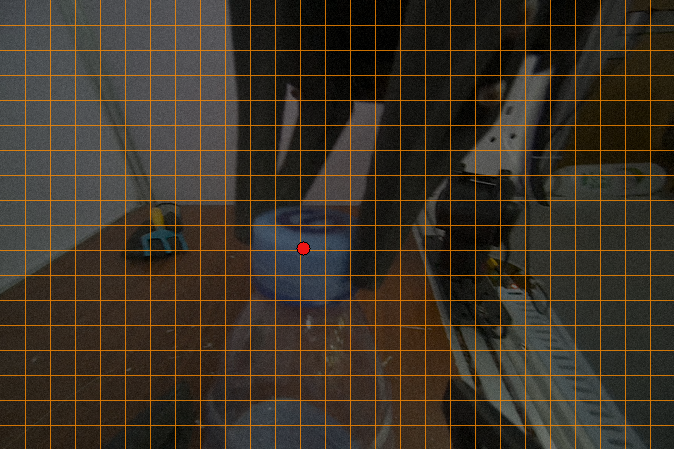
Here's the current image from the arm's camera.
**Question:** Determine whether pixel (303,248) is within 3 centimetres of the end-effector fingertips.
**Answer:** no

